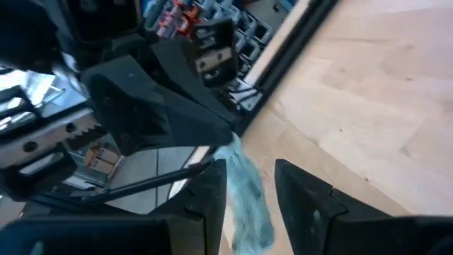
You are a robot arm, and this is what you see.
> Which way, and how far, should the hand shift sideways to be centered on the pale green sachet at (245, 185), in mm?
Left: 3 millimetres
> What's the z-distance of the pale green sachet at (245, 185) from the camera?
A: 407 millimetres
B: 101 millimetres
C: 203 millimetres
B
